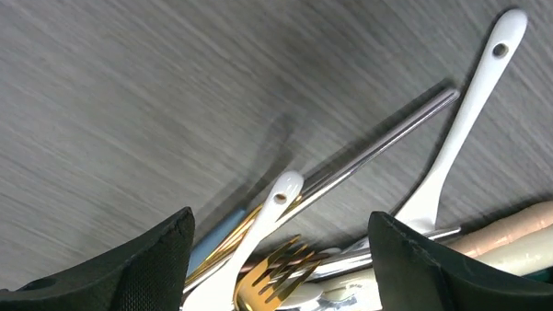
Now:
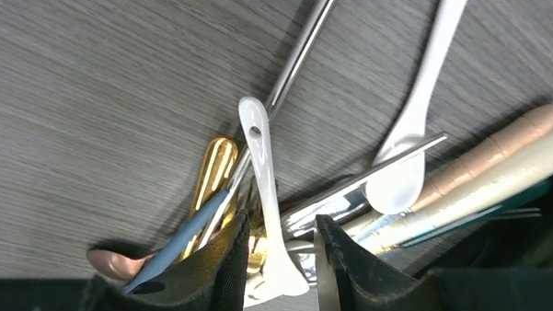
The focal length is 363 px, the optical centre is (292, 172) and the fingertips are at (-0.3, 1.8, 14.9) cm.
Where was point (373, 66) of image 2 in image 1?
[399, 144]
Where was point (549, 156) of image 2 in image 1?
[551, 248]
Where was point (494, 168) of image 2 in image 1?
[499, 250]
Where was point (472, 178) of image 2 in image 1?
[478, 256]
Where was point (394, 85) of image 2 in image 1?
[416, 161]
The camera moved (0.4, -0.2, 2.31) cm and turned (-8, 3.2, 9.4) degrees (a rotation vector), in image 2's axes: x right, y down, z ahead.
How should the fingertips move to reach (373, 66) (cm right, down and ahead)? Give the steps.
Same point in image 1: (399, 144)
Lens distortion: small
With the camera's turn undone = (399, 144) rotated by (8, -3.2, -9.4) degrees = (369, 77)
Shift in y = 77 - 66 = 11 px
Pixels from centre = 77 - 172 = -95 px
Depth = (focal length × move down - pixels from centre × move ahead) / shift = (363 × (-0.2) - (-95) × 2.31) / 11 = (-72.6 - (-219.45)) / 11 = 146.85 / 11 = 13.3 cm
Right of the camera = (x - centre x) × depth / focal length = (373 - 292) × 13.3 / 363 = 3.0 cm
Down from the camera = (y - centre y) × depth / focal length = (66 - 172) × 13.3 / 363 = -3.9 cm
From the fingertips = (right, down, depth) - fingertips = (3.0, -3.9, 13.3) - (-0.3, 1.8, 14.9) = (3.3, -5.7, -1.6) cm
Between the fingers? no
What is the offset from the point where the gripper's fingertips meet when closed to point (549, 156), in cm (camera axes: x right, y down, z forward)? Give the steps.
Same point in image 1: (551, 248)
Lens distortion: small
With the camera's turn undone = (551, 248) rotated by (8, -3.2, -9.4) degrees = (523, 155)
Shift in x = 523 - 549 = -26 px
Pixels from centre = 523 - 292 = 231 px
Depth = (focal length × move right - pixels from centre × move ahead) / shift = (363 × 0.4 - 231 × 2.31) / (-26) = (145.2 - 533.61) / (-26) = -388.41 / (-26) = 14.9 cm
Right of the camera ≈ 10.7 cm
Down from the camera ≈ -0.6 cm
From the fingertips = (right, down, depth) - fingertips = (10.7, -0.6, 14.9) - (-0.3, 1.8, 14.9) = (11.0, -2.4, 0.0) cm
Between the fingers? no
